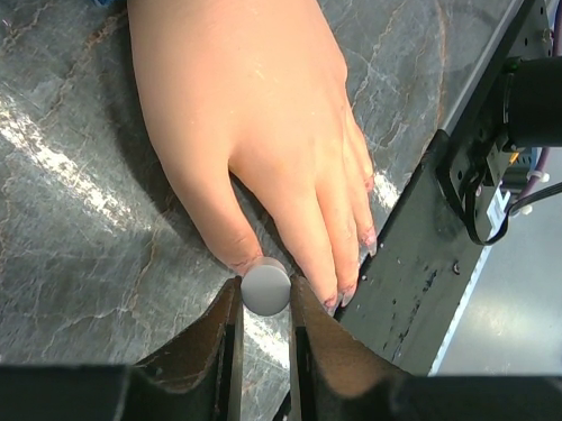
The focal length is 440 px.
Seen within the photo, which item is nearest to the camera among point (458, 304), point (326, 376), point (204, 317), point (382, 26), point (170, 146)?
point (326, 376)

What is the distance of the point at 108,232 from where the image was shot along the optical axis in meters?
0.144

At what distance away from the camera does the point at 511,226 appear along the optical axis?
39.2cm

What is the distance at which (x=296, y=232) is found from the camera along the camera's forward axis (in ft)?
0.562

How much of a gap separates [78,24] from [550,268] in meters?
0.518

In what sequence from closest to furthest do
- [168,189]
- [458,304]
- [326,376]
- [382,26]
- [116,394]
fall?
[116,394] → [326,376] → [168,189] → [382,26] → [458,304]

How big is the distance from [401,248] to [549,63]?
0.165 metres

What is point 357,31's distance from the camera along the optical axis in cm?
22.3

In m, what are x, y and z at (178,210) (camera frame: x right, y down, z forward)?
(-0.038, 0.000, 0.161)

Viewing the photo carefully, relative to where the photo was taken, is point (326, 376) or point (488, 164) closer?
point (326, 376)

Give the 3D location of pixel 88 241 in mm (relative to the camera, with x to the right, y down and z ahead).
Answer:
(-62, 10, 139)

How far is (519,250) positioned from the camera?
0.414 metres

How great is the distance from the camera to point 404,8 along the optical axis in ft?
0.815

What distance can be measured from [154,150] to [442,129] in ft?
0.672

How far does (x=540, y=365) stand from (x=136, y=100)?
54.2cm

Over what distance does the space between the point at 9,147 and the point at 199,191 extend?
55mm

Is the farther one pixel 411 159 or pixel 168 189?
pixel 411 159

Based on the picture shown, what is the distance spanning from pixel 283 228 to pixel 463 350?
0.252m

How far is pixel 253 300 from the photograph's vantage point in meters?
0.135

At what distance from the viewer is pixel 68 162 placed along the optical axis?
0.133 meters

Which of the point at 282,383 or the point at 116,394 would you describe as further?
the point at 282,383

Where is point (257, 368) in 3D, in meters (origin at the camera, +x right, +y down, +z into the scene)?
(-0.011, 0.072, 0.196)

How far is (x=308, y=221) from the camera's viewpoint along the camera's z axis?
170 millimetres
